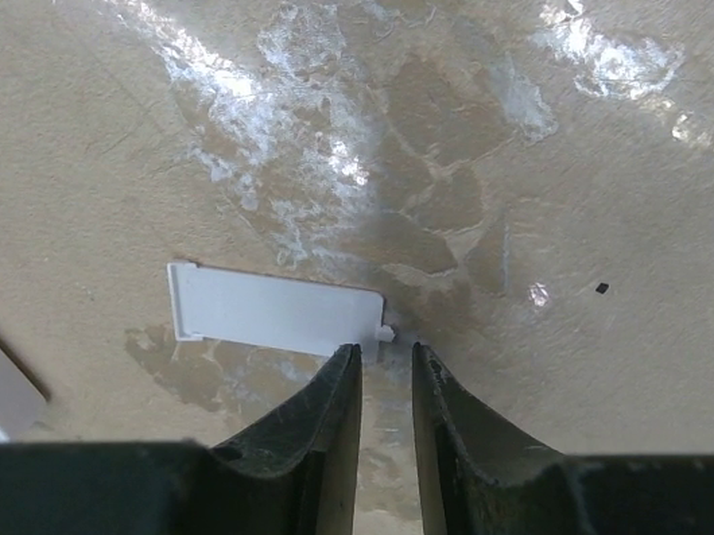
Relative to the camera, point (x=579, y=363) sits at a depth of 147 mm.
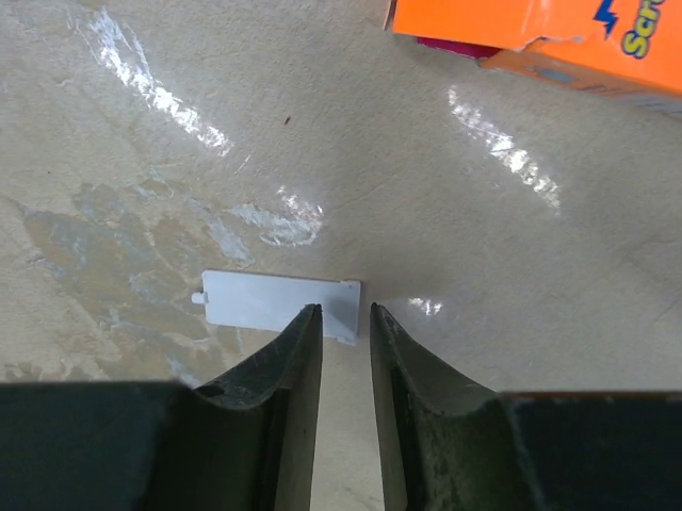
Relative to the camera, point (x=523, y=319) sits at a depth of 157 mm.
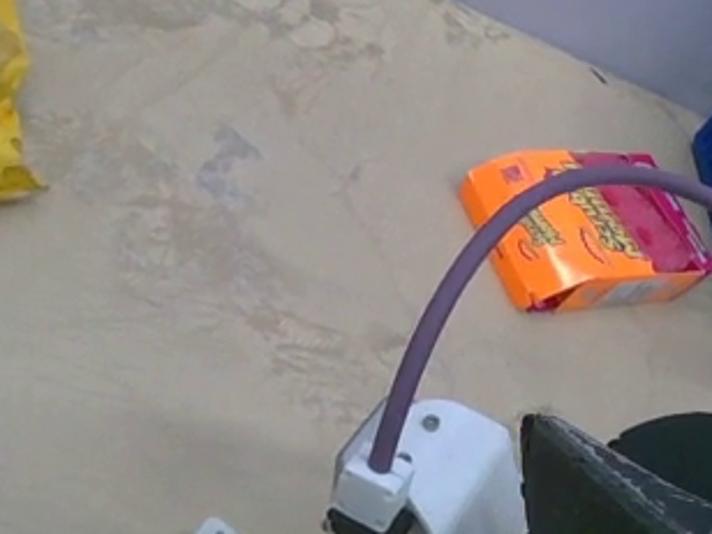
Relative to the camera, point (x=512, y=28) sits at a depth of 771 mm.
